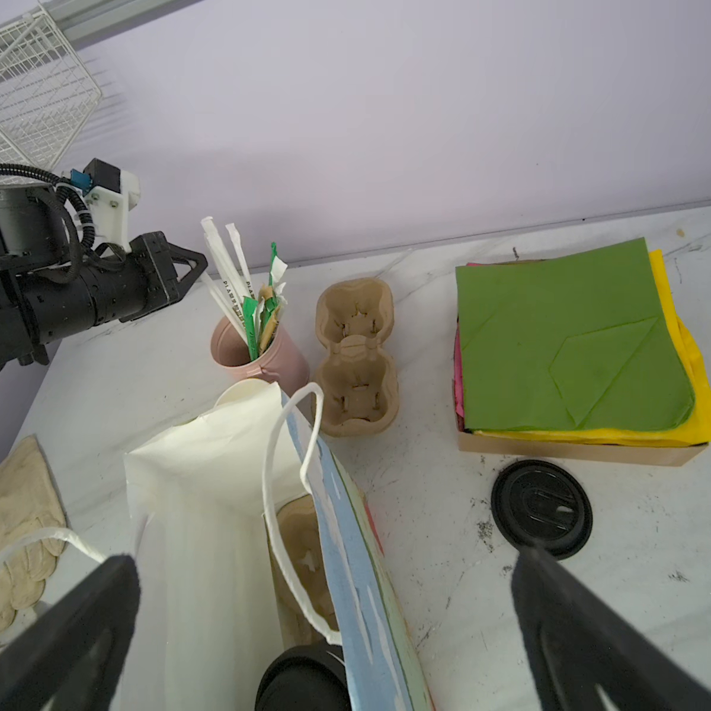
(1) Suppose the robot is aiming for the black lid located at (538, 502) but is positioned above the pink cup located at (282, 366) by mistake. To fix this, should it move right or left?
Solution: Right.
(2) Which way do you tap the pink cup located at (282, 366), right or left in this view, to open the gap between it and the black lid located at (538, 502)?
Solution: Left.
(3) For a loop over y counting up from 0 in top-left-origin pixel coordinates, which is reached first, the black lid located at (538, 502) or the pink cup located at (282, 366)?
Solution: The pink cup.
